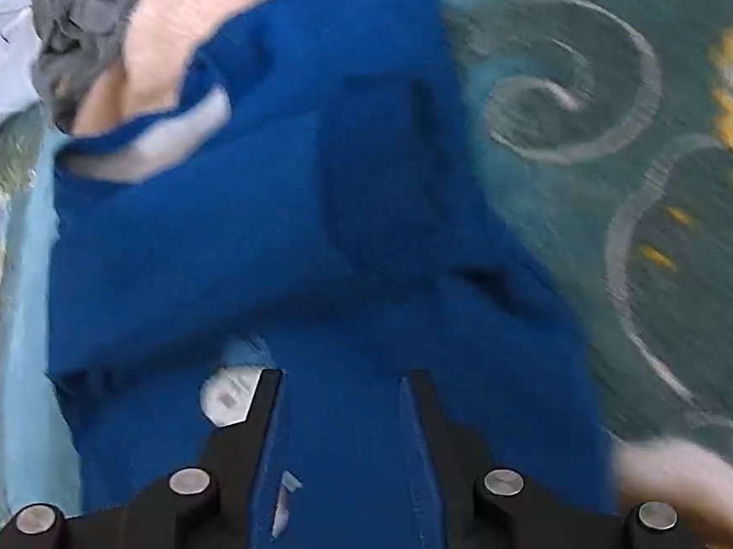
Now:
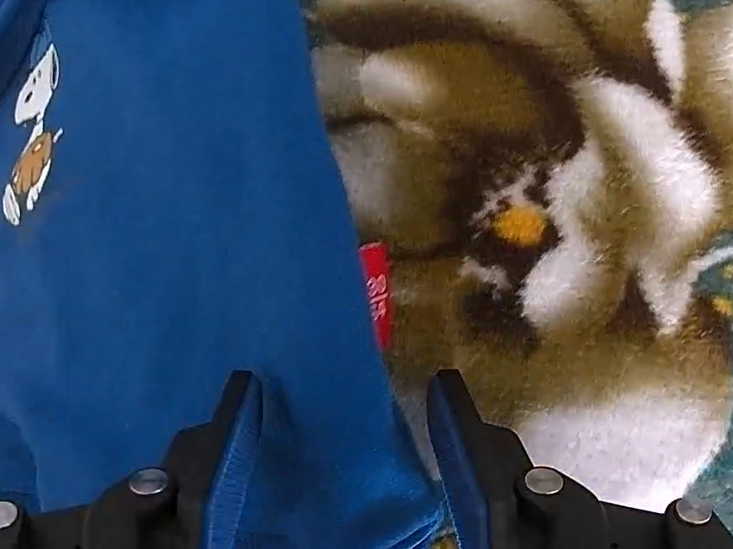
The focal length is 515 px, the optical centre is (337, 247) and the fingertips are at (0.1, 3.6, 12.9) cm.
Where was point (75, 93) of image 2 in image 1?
[313, 448]
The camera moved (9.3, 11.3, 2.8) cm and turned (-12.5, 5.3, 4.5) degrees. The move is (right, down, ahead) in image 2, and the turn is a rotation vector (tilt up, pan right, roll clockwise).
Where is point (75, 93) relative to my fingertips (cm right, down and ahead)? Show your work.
Match in image 1: (313, 448)
Lens distortion: too large to triangulate
Depth ≈ 19.8 cm
Right of the camera ≈ -11.5 cm
Down from the camera ≈ -6.8 cm
Offset = (right, down, depth) - fingertips = (-11.5, -6.8, 19.8) - (0.1, 3.6, 12.9) = (-11.6, -10.4, 6.9) cm
Between the fingers? no
